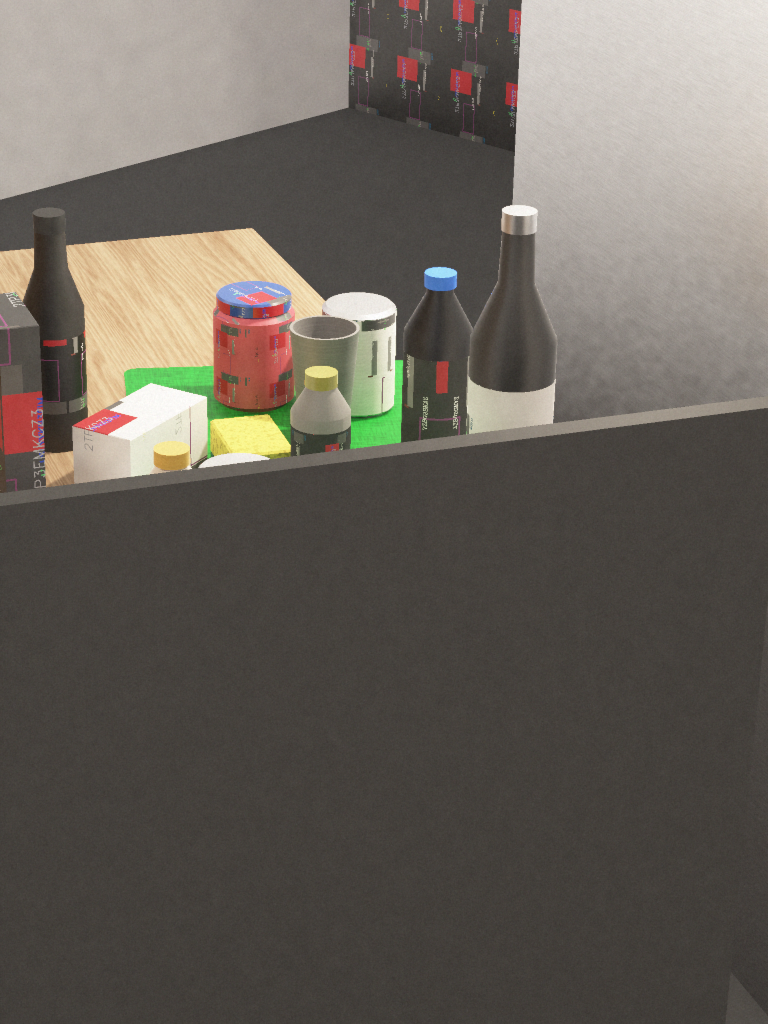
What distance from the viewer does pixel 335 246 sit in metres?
5.071

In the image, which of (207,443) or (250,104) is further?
(250,104)

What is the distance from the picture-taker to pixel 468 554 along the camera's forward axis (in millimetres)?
1690

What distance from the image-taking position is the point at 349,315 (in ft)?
7.627

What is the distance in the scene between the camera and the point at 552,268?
9.682ft

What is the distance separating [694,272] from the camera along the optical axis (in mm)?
2592

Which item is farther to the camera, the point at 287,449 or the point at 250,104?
the point at 250,104

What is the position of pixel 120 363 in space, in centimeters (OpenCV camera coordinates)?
(-27.7, -15.6, 249.6)

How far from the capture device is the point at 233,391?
2.368 meters

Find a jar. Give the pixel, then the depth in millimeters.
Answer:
(253, 346), 2343 millimeters

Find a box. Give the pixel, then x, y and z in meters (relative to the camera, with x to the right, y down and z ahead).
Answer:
(136,433), at (-0.224, -0.071, 2.143)

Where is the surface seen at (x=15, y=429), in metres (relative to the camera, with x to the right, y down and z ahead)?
(-0.329, -0.074, 2.117)

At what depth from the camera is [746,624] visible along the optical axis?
5.921 feet

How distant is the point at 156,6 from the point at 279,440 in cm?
348.3

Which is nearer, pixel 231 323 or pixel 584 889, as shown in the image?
pixel 584 889

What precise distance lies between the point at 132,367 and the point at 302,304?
0.875 feet

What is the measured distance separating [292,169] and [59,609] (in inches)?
160.63

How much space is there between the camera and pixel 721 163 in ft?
8.207

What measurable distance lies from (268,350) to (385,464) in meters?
0.732
